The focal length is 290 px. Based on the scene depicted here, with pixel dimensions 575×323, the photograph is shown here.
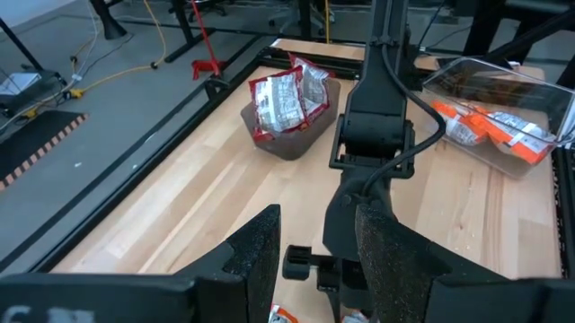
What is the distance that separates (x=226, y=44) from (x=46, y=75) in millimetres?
1710

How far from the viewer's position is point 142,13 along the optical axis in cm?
386.8

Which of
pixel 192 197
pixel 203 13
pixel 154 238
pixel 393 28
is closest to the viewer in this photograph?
pixel 393 28

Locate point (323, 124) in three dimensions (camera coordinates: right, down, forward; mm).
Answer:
(73, -87, 626)

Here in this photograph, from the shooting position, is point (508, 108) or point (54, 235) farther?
point (54, 235)

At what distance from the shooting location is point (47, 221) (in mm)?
1693

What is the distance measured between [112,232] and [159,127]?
1.804 meters

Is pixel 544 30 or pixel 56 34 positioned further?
pixel 56 34

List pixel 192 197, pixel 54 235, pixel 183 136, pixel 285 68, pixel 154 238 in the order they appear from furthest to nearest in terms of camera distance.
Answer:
pixel 54 235, pixel 285 68, pixel 183 136, pixel 192 197, pixel 154 238

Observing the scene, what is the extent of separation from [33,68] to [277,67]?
129.51 inches

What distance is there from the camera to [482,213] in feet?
1.548

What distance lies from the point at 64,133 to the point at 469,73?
107.98 inches

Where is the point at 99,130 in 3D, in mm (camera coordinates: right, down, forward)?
(-1492, -268, 2254)

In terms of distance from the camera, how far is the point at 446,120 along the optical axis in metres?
0.563

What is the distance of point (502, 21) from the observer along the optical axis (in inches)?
37.59

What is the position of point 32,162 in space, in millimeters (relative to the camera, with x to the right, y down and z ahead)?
(-1868, -14, 2087)

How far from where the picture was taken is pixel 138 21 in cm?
374.0

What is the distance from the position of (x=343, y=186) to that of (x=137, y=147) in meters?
2.120

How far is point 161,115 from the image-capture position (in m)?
2.293

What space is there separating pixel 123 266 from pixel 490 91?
77.0 cm

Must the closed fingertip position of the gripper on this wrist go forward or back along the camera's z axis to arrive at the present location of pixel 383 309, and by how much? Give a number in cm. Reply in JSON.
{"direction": "back", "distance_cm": 2.8}

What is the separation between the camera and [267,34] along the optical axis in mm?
3053

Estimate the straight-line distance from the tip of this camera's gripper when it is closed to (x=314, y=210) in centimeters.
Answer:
41.1

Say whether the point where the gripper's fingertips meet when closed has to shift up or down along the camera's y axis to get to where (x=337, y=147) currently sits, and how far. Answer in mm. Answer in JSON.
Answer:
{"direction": "up", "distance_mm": 38}

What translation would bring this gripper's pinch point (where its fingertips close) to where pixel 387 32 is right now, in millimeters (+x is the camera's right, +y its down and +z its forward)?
(97, -164, 208)

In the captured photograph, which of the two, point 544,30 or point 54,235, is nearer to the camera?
point 544,30

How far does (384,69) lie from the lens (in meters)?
0.313
